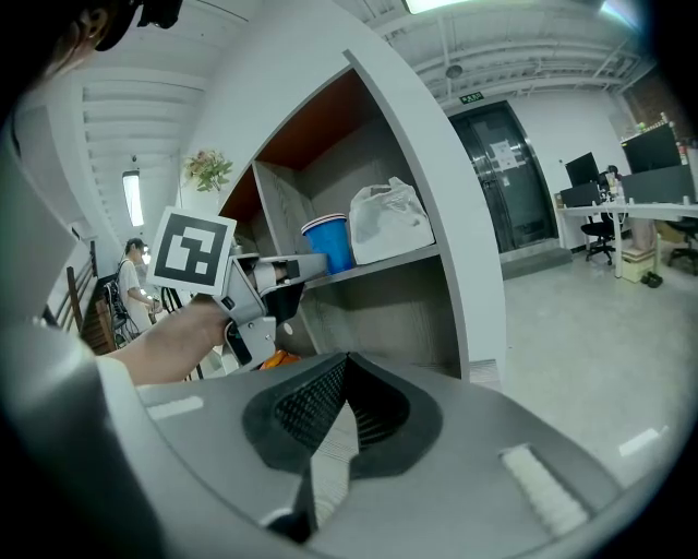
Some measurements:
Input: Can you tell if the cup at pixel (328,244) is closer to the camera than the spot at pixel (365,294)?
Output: yep
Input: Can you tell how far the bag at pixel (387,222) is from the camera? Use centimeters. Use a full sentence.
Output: From the viewpoint of this photo, the bag at pixel (387,222) is 18.5 cm away.
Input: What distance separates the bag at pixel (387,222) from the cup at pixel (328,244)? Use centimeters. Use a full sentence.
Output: A string stretched from the bag at pixel (387,222) to the cup at pixel (328,244) would measure 9.8 cm.
